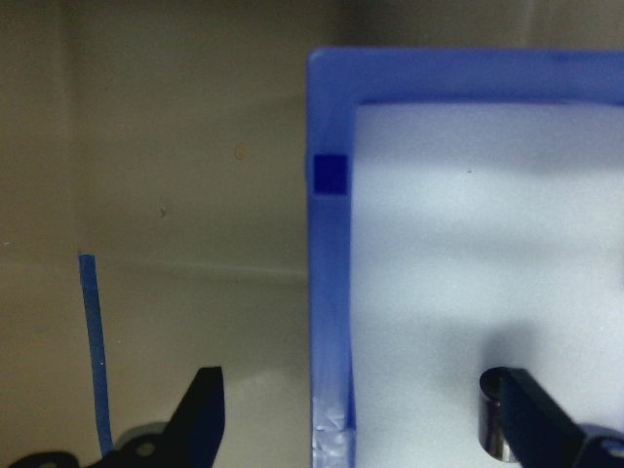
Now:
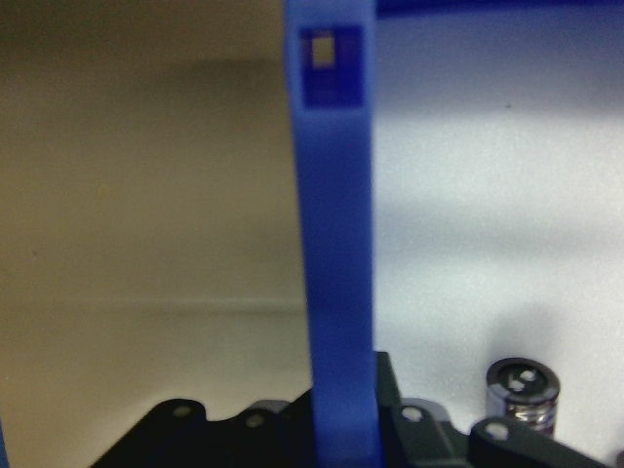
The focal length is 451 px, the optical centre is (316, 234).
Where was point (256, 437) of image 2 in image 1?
on the gripper
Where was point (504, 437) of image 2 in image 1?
on the gripper
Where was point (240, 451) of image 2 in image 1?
on the gripper
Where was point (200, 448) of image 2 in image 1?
on the gripper
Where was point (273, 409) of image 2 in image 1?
on the gripper
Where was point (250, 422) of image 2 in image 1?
on the gripper
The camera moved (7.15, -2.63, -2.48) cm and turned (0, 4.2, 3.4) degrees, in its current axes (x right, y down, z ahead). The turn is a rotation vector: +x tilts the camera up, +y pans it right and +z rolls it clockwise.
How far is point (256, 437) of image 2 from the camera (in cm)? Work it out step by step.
Same point in image 1: it moves with the camera, so can't triangulate
Depth by eye ≈ 10.4 cm
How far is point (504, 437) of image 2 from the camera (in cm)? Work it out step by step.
Same point in image 1: it moves with the camera, so can't triangulate
Depth by eye ≈ 10.2 cm
